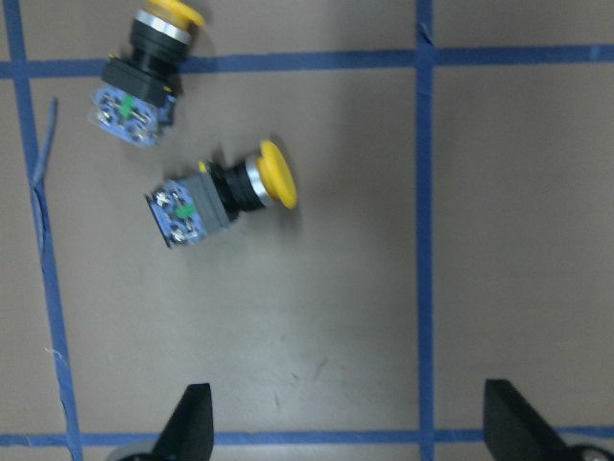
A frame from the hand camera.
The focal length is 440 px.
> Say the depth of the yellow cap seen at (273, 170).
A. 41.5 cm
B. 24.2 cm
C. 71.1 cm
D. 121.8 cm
B
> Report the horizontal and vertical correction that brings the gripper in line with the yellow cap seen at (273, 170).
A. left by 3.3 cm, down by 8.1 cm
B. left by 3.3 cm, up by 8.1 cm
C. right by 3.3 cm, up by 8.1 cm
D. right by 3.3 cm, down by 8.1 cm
B
